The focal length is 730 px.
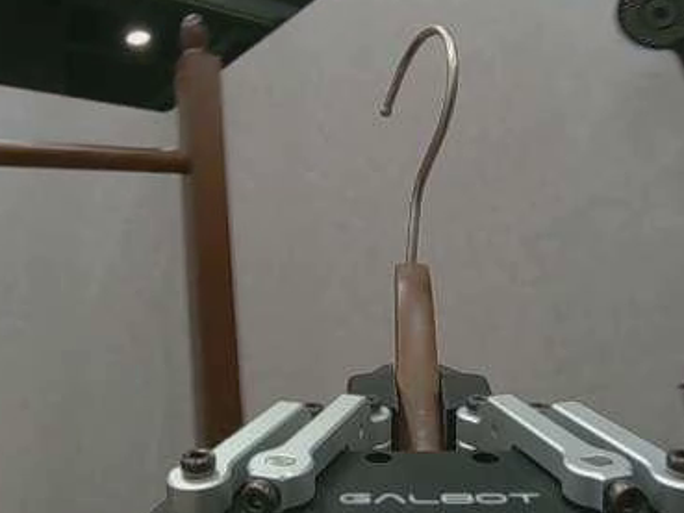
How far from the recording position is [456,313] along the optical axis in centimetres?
150.4

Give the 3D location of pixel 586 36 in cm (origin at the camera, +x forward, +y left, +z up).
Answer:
(125.4, -43.7, 39.5)

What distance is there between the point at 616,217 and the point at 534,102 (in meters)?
0.287

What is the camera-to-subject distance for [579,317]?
1256 mm

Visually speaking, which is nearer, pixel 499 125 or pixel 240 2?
pixel 499 125

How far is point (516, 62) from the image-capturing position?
1.384 m

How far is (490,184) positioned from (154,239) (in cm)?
147.9

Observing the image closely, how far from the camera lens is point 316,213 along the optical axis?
1.944 m

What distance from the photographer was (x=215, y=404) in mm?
640

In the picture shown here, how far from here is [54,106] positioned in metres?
2.335

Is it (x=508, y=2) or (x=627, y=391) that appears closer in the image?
(x=627, y=391)

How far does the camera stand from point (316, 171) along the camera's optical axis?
1950 millimetres

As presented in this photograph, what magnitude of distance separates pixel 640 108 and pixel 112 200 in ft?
6.051

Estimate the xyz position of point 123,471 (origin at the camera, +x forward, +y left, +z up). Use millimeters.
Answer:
(2356, 687, -678)

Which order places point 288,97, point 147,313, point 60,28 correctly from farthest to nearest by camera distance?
point 60,28 > point 147,313 > point 288,97

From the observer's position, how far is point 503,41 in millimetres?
1412

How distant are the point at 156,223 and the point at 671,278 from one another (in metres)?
1.879

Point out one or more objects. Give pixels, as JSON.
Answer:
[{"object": "hook", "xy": [449, 95]}]
